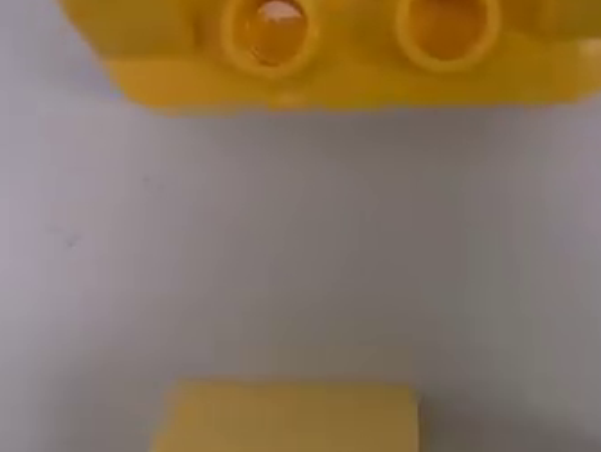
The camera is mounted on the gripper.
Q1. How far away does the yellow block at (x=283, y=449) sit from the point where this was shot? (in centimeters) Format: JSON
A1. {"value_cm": 8.1}

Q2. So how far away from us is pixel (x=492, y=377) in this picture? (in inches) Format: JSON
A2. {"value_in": 3.8}

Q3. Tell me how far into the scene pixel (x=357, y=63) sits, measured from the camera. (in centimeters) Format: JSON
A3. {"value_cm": 6.9}

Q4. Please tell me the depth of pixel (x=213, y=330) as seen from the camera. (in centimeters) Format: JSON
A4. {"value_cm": 10.0}

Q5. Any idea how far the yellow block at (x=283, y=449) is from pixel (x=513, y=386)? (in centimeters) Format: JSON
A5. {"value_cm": 3.5}

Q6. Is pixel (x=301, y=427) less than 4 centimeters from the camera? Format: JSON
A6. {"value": false}

